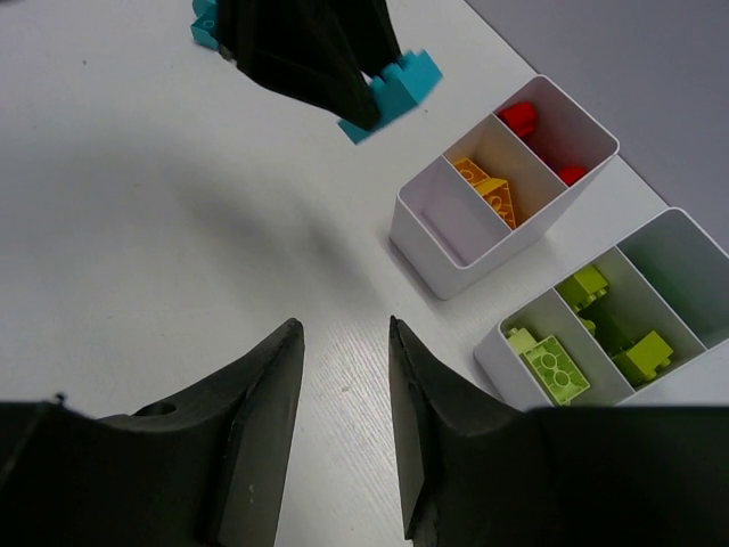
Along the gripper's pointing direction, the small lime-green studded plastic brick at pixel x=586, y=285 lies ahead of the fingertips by 130 millimetres.
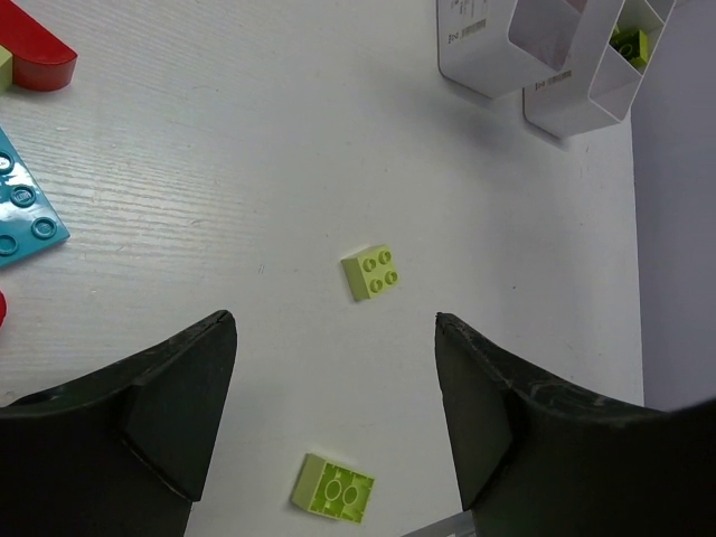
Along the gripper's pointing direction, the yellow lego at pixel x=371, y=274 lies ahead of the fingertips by 119 millimetres.
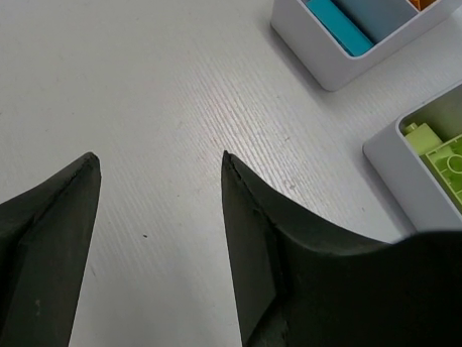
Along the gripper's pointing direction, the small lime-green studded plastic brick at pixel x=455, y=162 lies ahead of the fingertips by 67 millimetres.
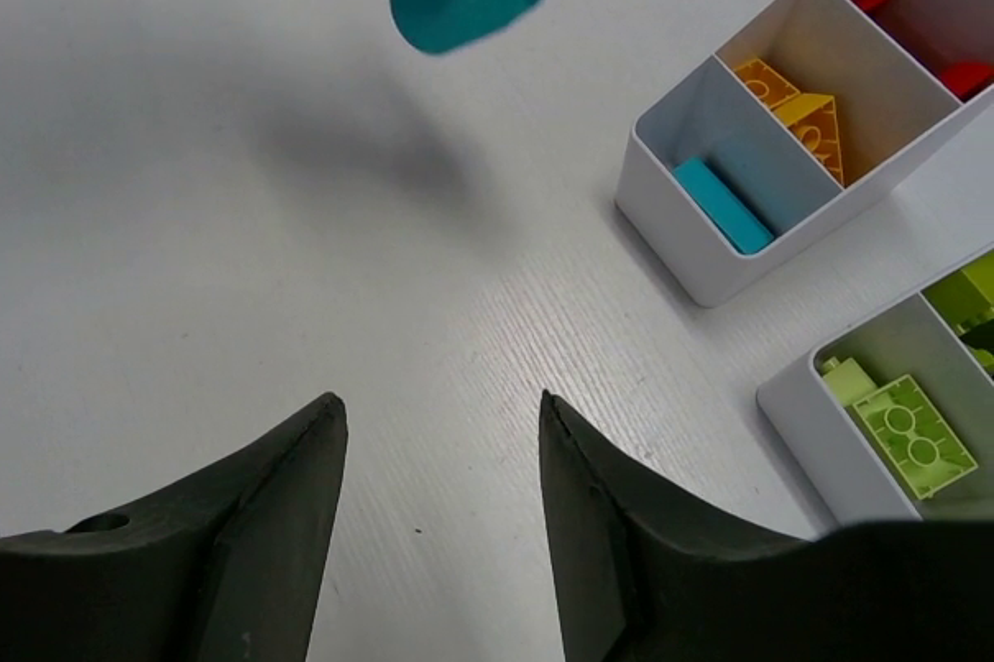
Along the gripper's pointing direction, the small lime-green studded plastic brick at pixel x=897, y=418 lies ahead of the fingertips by 75 millimetres.
